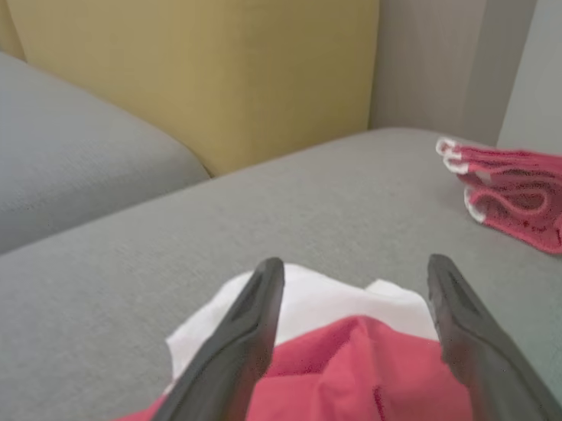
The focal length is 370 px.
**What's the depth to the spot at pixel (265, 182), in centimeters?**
39.8 centimeters

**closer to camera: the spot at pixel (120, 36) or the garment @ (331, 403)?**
the garment @ (331, 403)

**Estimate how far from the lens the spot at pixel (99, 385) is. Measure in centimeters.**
19.1 centimeters

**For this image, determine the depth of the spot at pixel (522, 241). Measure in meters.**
0.285 meters

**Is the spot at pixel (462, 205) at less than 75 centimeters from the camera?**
yes

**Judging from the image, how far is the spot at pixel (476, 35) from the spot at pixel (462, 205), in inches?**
14.7 inches

